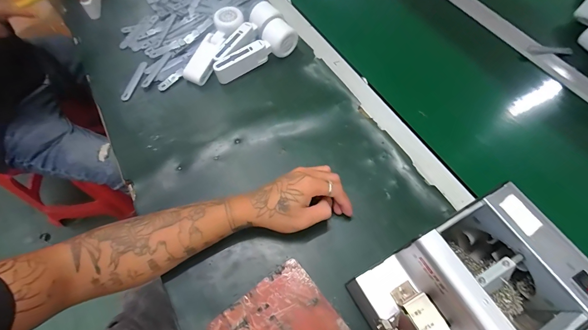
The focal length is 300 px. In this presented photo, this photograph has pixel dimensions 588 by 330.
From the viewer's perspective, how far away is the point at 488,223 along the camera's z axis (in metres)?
0.32

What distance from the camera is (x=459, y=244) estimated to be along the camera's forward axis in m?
0.39

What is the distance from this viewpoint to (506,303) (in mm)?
328

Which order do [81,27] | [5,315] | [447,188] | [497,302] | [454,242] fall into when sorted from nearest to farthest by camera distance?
[5,315]
[497,302]
[454,242]
[447,188]
[81,27]

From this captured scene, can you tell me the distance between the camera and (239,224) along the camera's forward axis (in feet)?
1.31

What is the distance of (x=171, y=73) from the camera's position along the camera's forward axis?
56.4 cm

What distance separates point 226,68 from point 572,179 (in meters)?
0.67

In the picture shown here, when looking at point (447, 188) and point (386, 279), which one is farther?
point (447, 188)

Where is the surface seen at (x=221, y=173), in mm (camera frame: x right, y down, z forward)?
(-117, 13, 487)

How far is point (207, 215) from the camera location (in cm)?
39.1

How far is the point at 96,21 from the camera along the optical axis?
2.240ft

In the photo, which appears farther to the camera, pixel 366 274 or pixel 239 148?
pixel 239 148

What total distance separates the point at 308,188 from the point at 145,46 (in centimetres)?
47.0

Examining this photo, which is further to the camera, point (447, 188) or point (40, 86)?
point (40, 86)

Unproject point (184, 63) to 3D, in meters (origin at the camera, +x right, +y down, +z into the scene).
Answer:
(-0.209, -0.193, 0.567)

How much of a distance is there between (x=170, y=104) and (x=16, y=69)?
1.821 ft

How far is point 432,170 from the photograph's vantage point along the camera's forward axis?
46.7 centimetres

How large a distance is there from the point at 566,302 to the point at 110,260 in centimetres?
47.1

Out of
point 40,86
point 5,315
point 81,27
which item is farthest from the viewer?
point 40,86

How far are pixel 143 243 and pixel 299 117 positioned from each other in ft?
1.02

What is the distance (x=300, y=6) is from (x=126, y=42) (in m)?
0.61

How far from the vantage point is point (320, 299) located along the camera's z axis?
36.1 cm

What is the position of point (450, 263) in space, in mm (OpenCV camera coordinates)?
(141, 90, 282)
